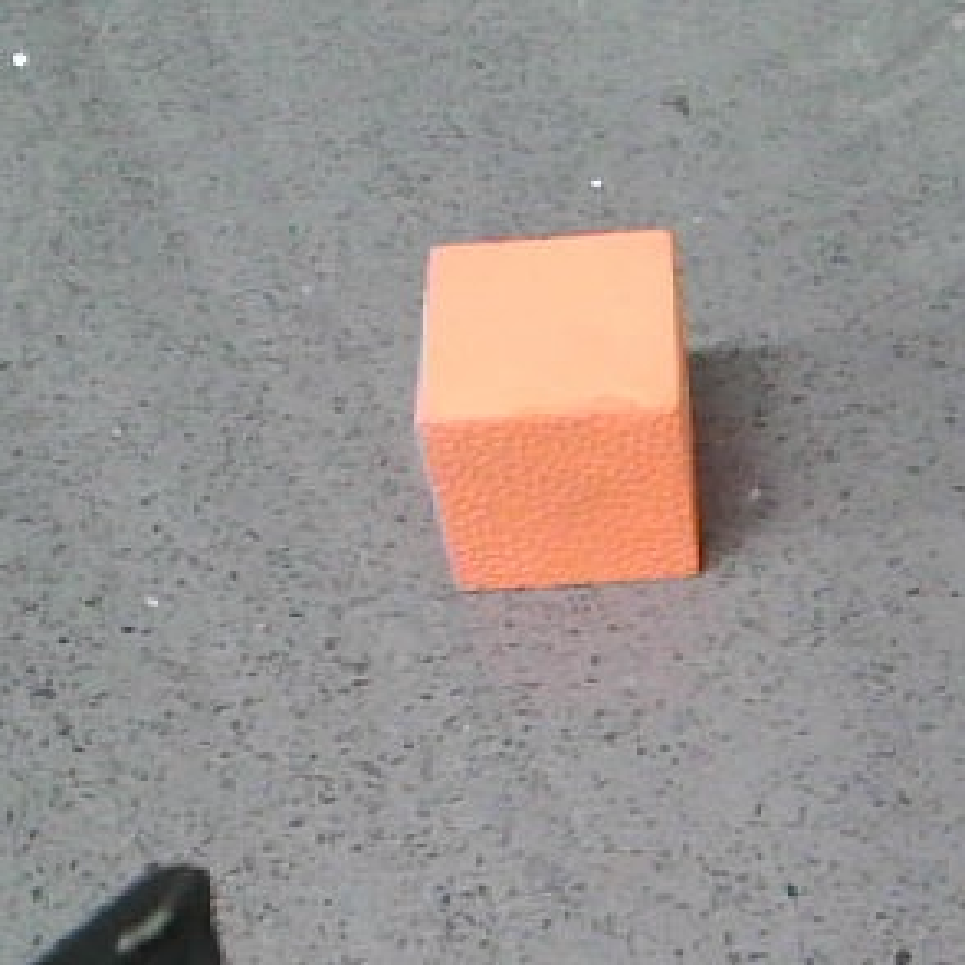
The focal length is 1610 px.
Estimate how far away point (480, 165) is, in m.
0.513
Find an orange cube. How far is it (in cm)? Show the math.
Position in the image: (553, 382)
Edge pixels: (542, 240), (565, 581)
Size in pixels = sqrt((565 - 542)^2 + (581 - 240)^2) = 342 px
Physical size: about 8.2 cm
Depth = focal length * physical size / size in pixels = 1610 * 8.2 / 342 = 38.6 cm
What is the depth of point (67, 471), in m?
0.436
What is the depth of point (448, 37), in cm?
56.0
